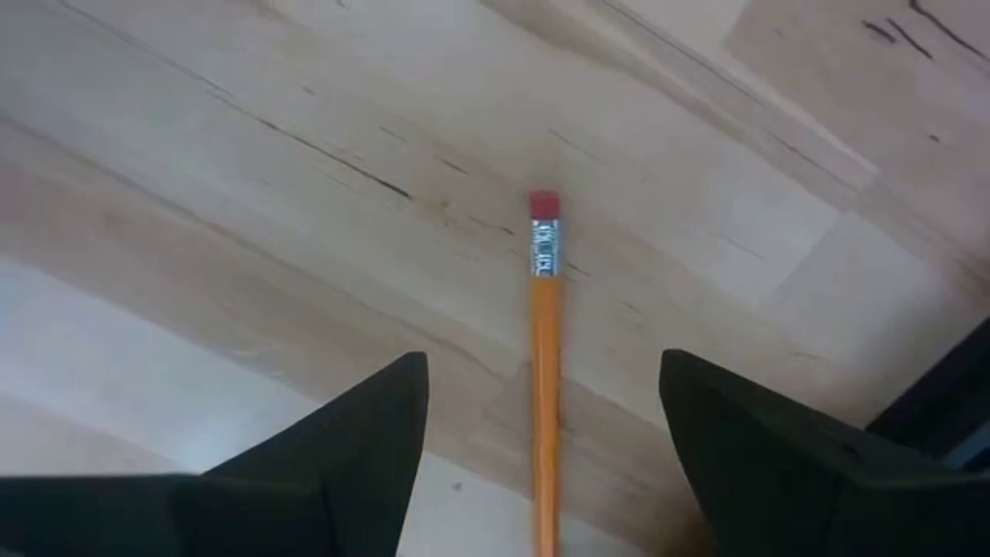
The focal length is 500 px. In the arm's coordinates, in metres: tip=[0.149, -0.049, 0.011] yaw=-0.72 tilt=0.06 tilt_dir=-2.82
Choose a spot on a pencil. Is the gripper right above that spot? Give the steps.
Pencil: pixel (545, 386)
Going straight down, the gripper lands at: (539, 314)
Error right in the picture ≈ 0.003 m
Error up in the picture ≈ -0.021 m
Picture right, in the arm's axes = (cos(yaw), sin(yaw)) = (cos(-0.72), sin(-0.72)) = (0.752, -0.659)
Picture up, in the arm's axes = (-sin(yaw), cos(yaw)) = (0.659, 0.752)
Move = error right × picture right + error up × picture up = 0.003 × (0.752, -0.659) + (-0.021) × (0.659, 0.752) = (-0.012, -0.018) m
New position = tip + move = (0.149, -0.049) + (-0.012, -0.018) = (0.137, -0.067) m
Length of the move = √((-0.012)² + (-0.018)²) = 0.022 m
Lined up (within 0.02 m)? 0.022 ≥ 0.02, so no
